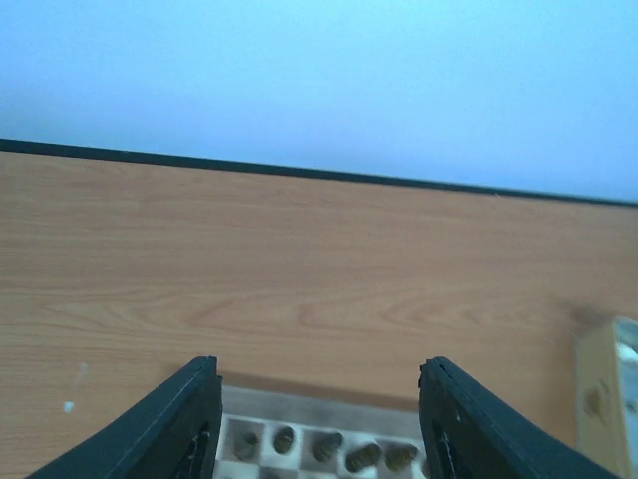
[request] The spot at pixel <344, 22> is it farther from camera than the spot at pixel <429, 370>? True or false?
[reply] True
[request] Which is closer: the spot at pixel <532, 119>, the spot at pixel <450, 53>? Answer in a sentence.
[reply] It's the spot at pixel <450, 53>.
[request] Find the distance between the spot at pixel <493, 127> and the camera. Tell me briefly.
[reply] Approximately 52.0 cm.
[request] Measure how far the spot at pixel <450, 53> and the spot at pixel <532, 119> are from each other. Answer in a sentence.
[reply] I get 16.7 cm.
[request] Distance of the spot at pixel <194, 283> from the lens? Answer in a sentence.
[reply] The depth is 40.1 cm.
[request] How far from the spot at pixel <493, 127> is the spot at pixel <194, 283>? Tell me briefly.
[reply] Roughly 43.0 cm in a straight line.
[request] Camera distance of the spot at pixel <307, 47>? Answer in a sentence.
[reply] I'd say 41.7 cm.
